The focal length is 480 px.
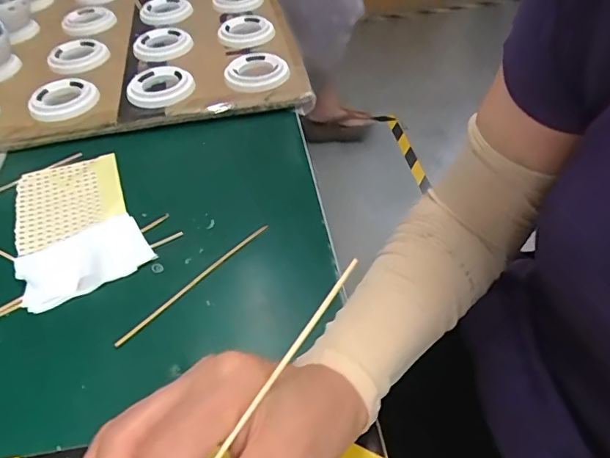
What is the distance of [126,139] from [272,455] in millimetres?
406

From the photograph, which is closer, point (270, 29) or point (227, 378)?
point (227, 378)

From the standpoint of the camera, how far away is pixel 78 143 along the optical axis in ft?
1.66

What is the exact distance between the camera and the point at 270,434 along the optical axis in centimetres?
18.6

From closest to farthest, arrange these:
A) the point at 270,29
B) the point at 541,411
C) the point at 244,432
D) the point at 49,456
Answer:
1. the point at 244,432
2. the point at 49,456
3. the point at 541,411
4. the point at 270,29

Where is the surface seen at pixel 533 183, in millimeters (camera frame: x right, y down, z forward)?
(140, -28, 295)

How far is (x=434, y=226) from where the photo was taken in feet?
1.10

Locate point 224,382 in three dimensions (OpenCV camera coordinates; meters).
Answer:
(-0.031, 0.059, 0.185)

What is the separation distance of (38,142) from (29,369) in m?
0.28

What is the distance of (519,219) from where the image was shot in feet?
1.09

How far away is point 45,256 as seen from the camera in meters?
0.38

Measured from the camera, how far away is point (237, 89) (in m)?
0.53

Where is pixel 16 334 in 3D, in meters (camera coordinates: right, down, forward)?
(-0.204, 0.074, 0.340)

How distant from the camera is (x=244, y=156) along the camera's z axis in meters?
0.60

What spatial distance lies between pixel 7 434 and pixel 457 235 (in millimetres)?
308

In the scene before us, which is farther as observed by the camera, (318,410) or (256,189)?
(256,189)

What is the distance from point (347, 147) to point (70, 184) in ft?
5.14

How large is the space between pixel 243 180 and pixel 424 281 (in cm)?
37.0

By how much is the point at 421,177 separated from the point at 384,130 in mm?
491

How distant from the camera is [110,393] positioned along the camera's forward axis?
0.31m

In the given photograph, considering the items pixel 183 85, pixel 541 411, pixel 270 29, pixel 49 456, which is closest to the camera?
pixel 49 456

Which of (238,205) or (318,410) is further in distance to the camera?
(238,205)

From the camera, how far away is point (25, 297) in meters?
0.36
